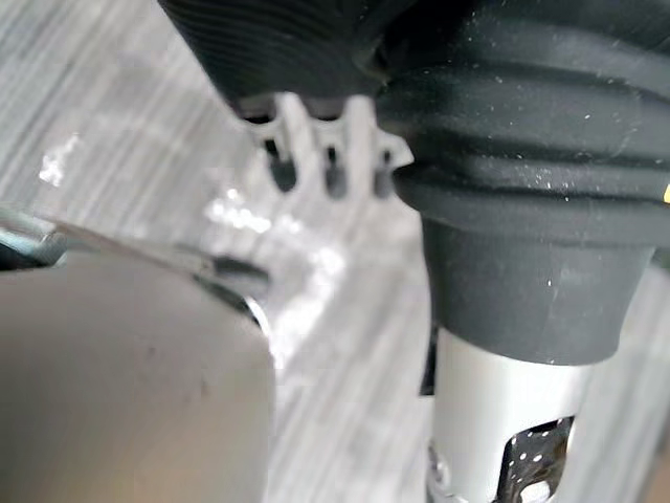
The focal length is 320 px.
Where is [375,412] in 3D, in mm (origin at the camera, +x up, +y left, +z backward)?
(-269, -53, -572)

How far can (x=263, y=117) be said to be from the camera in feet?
0.391

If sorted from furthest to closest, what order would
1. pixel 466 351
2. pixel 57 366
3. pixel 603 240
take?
pixel 57 366 > pixel 466 351 > pixel 603 240

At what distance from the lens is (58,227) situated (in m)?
0.183

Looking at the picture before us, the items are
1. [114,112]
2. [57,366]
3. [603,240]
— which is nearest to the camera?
[603,240]

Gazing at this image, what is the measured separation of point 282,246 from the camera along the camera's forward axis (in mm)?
537

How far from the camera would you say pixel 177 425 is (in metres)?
0.130

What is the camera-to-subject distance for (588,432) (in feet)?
2.159

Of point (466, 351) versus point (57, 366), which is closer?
point (466, 351)

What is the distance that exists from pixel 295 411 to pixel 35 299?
0.491 meters

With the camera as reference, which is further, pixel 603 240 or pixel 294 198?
pixel 294 198

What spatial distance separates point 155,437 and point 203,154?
1.616 feet

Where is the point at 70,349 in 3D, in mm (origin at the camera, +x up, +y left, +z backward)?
(-30, 95, -110)

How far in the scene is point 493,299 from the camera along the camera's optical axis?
0.211ft

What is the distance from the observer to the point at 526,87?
0.167 feet

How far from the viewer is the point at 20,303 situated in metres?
0.110

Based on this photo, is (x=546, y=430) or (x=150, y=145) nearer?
(x=546, y=430)

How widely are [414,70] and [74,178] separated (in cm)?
60.6

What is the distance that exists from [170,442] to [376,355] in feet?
1.559

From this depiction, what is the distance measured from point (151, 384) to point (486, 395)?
0.416 ft

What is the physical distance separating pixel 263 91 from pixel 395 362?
547mm

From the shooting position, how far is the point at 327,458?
55.6 centimetres

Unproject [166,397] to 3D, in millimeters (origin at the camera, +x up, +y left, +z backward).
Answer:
(-56, 74, -132)
